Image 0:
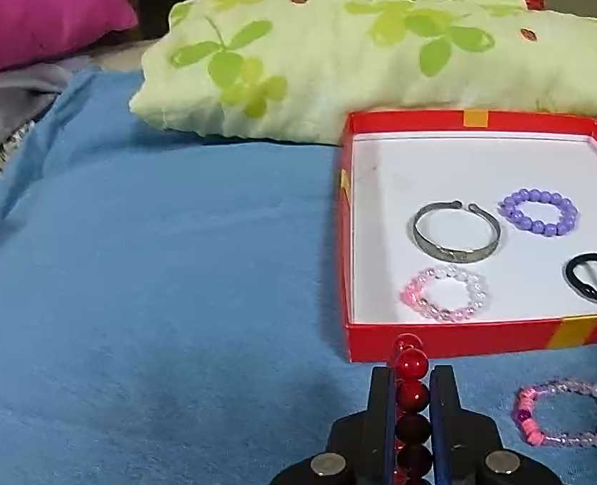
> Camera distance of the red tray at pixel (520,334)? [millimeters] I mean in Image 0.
approx. 204 millimeters
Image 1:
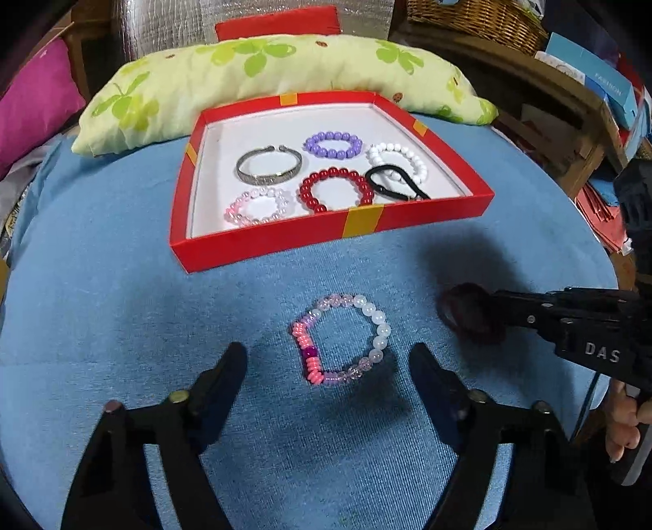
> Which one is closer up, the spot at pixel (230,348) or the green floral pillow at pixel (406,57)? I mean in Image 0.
the spot at pixel (230,348)
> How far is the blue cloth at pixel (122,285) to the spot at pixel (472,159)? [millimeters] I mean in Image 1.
approx. 430 millimeters
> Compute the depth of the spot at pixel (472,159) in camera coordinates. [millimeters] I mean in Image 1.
approx. 285 millimeters
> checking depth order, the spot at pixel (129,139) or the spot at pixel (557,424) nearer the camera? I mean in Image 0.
the spot at pixel (557,424)
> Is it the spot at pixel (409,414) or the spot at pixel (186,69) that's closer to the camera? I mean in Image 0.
the spot at pixel (409,414)
